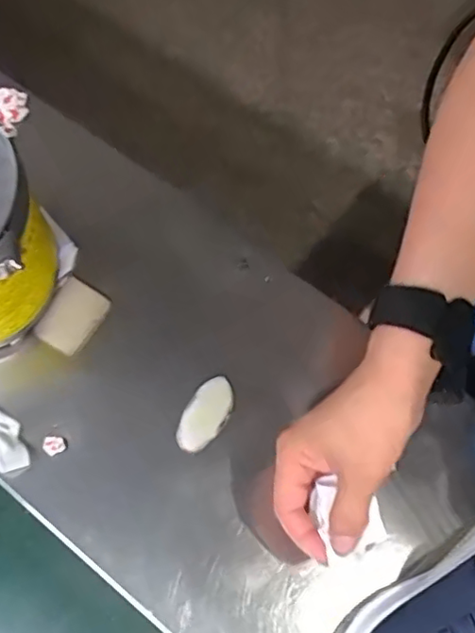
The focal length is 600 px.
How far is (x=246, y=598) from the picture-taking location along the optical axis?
15.59 inches

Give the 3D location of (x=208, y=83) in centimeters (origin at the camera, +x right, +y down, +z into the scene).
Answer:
(-8.4, -56.5, 162.1)

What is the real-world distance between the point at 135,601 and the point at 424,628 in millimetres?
183

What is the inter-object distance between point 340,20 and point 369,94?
213 millimetres

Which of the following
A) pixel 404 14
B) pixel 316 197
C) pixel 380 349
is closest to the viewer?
pixel 380 349

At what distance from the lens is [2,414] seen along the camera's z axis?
0.43 meters

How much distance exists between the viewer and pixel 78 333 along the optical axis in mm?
460

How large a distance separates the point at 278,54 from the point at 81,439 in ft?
4.28

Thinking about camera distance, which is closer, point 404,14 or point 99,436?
point 99,436

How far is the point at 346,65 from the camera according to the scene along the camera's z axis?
149.4 centimetres

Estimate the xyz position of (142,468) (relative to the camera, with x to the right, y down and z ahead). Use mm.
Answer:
(-70, 111, 425)

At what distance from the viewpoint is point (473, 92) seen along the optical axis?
358 millimetres

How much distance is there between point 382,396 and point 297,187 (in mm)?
1087

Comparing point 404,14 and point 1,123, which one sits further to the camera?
point 404,14

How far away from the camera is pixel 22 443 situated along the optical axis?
419 mm

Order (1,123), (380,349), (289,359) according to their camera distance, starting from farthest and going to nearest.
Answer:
1. (289,359)
2. (1,123)
3. (380,349)

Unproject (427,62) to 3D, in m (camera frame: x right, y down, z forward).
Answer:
(0.395, -0.530, 1.486)

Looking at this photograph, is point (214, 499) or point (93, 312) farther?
point (93, 312)

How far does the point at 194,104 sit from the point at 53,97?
0.38 m

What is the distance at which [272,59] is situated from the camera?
152.3 centimetres

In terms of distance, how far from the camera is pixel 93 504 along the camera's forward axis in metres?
0.41

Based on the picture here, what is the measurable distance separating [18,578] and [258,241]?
100.8 cm

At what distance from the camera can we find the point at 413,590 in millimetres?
379
